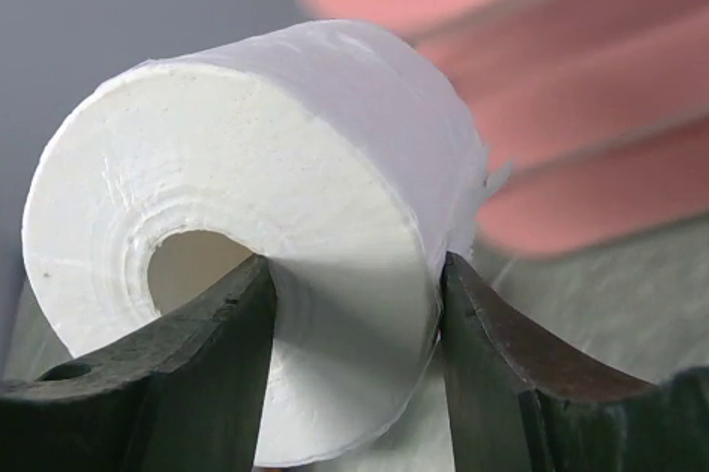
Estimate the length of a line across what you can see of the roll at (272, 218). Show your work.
Physical span ≈ 9.3 cm
Edge pixels: (81, 105), (437, 315)
Span in the image = √((437 - 81)² + (315 - 105)²) = 413 px
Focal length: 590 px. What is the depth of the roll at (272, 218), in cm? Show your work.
Depth = focal length × physical span / span in the image = 590 × 9.3 / 413 = 13.3 cm
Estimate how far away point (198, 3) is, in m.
0.603
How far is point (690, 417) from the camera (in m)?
0.035
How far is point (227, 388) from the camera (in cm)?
10.0
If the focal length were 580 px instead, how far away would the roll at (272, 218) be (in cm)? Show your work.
Depth = focal length × physical span / span in the image = 580 × 9.3 / 413 = 13.1 cm
